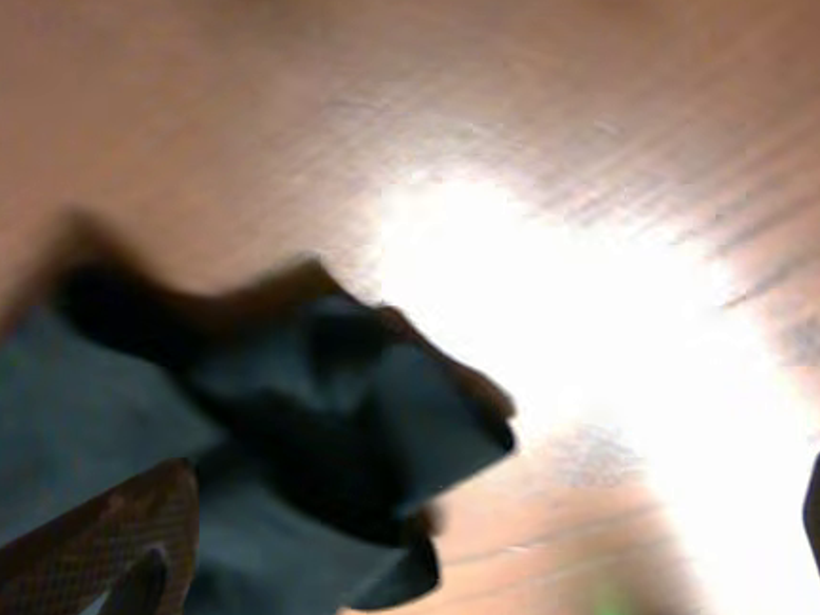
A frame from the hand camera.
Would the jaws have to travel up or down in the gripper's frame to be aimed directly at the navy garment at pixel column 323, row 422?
down
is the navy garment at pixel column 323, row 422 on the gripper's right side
no
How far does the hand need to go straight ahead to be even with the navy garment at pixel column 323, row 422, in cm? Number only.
8.2
